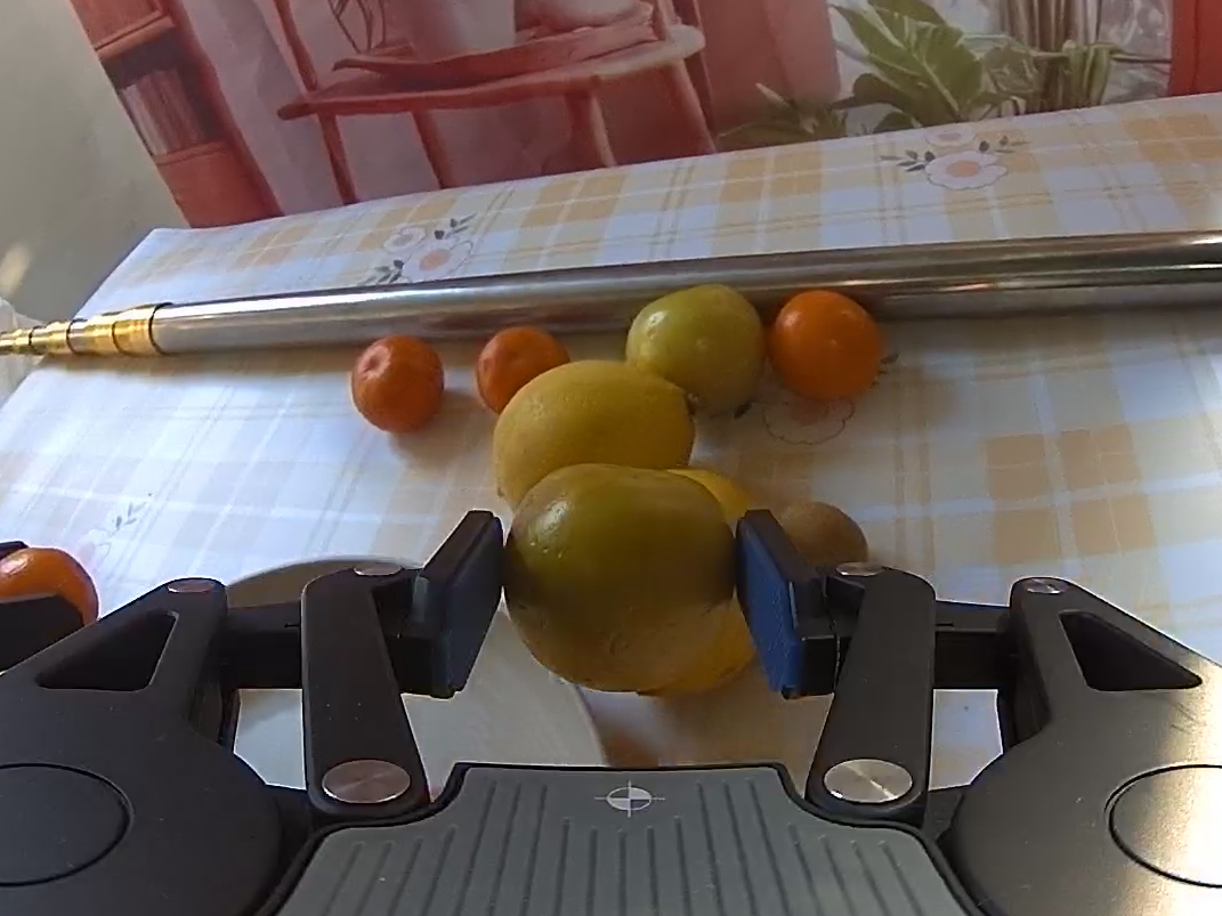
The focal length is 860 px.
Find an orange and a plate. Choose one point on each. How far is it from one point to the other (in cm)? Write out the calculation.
Orange: at (819, 345), depth: about 27.0 cm
Plate: at (516, 715), depth: about 20.4 cm
Gap across the image: about 13.2 cm
Depth gap = 27.0 - 20.4 = 6.6 cm
Distance = sqrt(gap across the image^2 + depth gap^2) = sqrt(13.2^2 + 6.6^2) = 14.8 cm
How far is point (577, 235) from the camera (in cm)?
41.7
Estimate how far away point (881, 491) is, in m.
0.252
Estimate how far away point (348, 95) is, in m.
0.827
